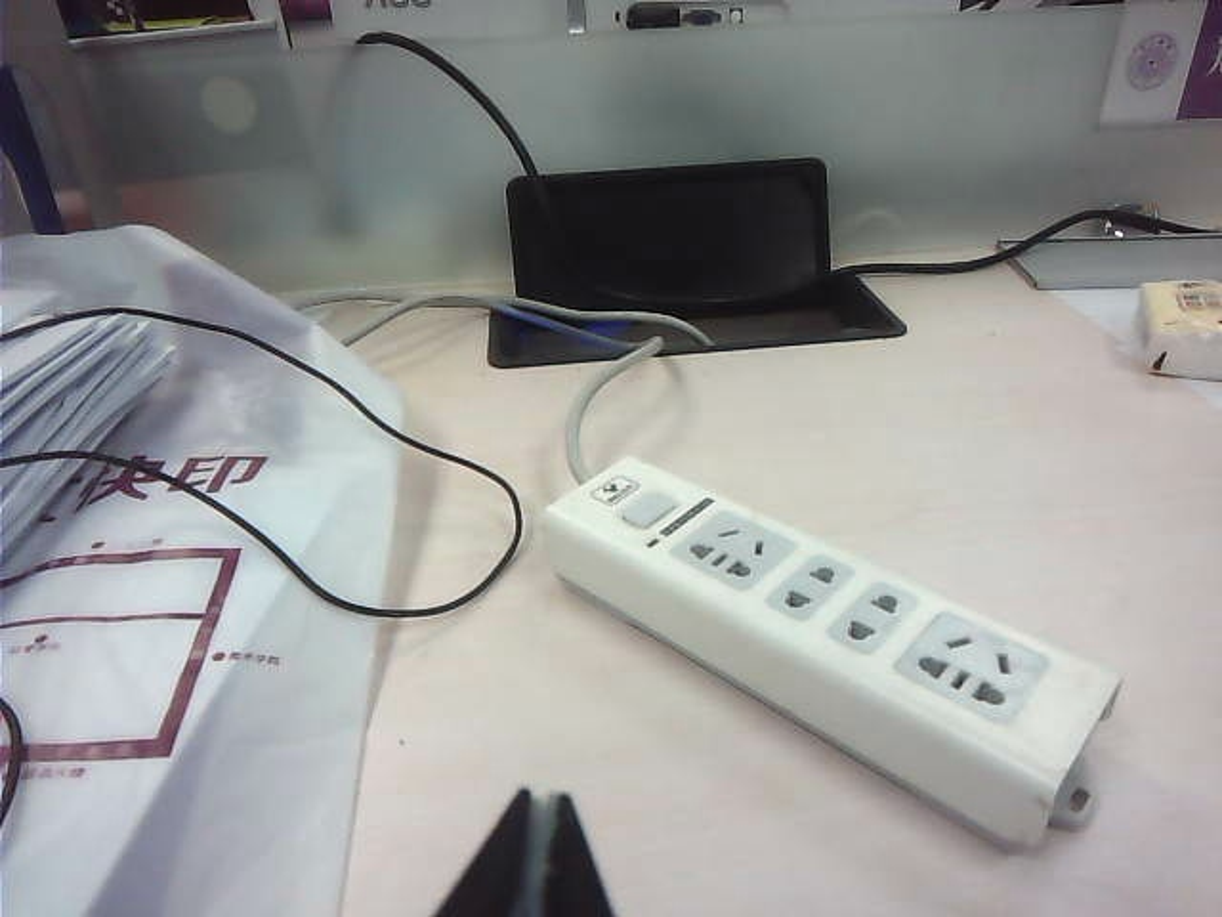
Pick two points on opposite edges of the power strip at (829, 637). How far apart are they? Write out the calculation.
Physical span ≈ 5.9 cm
Edge pixels: (793, 719), (864, 561)
Span in pixels = √((864 − 793)² + (719 − 561)²) = 173 px
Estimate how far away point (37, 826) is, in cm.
23.1
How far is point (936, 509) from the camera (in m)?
0.384
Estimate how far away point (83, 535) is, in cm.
33.6
